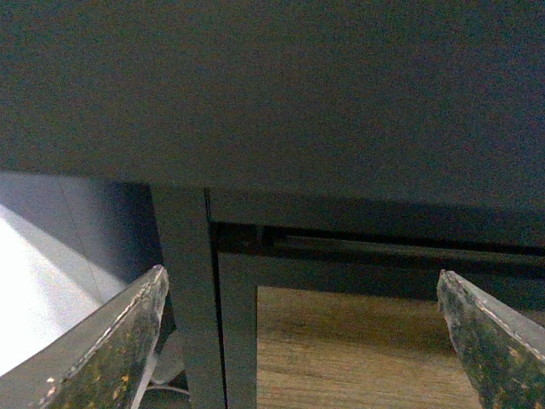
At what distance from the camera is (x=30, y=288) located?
0.28 m

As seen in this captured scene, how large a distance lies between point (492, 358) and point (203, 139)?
13.5 centimetres

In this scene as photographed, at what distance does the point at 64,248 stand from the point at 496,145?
340 millimetres

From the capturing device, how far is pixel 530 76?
13.9 centimetres

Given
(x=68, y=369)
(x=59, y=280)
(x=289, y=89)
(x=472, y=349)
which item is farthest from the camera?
(x=59, y=280)

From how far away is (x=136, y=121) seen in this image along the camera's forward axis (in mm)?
158

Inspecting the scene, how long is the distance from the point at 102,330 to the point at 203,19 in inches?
4.76

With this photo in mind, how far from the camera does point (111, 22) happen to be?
13.9 cm

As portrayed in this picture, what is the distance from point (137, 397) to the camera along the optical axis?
0.09m

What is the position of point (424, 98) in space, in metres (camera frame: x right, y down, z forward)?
(0.066, -0.047, 0.145)

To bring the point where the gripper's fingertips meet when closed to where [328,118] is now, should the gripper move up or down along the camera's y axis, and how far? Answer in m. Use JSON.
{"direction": "up", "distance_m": 0.062}

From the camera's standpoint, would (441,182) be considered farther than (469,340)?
Yes

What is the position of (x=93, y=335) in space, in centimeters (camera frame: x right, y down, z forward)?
(-3.7, 2.6, 7.0)

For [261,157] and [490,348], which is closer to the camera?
[490,348]

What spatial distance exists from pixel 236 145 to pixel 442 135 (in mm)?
94

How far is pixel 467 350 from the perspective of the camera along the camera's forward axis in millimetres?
87

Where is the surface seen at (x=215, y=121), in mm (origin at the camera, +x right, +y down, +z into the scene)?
(-26, -40, 155)

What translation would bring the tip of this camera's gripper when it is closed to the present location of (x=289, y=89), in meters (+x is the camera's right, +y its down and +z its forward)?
(-0.001, -0.072, 0.045)

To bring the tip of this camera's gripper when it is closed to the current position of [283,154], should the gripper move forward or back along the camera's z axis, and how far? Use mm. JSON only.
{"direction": "forward", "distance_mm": 59}

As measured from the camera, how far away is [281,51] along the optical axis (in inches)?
5.50

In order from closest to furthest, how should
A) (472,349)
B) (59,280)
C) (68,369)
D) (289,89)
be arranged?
(68,369), (472,349), (289,89), (59,280)

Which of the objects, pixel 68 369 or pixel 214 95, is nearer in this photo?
pixel 68 369

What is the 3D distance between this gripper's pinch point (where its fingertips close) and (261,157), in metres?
0.08

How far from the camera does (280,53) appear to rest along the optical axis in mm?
140

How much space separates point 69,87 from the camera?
0.501 ft

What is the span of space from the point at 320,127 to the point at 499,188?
0.303 ft
